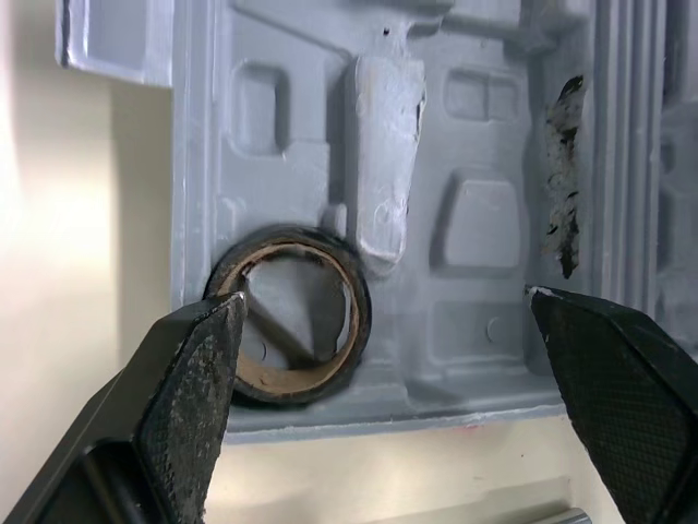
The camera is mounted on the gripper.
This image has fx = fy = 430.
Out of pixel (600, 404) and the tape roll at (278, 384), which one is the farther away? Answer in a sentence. Given pixel (600, 404) and the tape roll at (278, 384), the farther one from the lens is the tape roll at (278, 384).
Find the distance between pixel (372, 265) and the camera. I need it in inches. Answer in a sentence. The z-distance from the camera to pixel (372, 265) is 4.4 inches.
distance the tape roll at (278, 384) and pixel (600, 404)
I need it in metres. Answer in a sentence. The 3D distance between the tape roll at (278, 384) and pixel (600, 404) comes to 0.068 metres.
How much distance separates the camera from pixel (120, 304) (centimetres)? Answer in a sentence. Seen from the camera, pixel (120, 304) lies at a depth of 10.1 centimetres.
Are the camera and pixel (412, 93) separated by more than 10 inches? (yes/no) No.
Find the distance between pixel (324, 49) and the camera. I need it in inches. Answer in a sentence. The estimated depth of pixel (324, 49) from the camera is 4.3 inches.
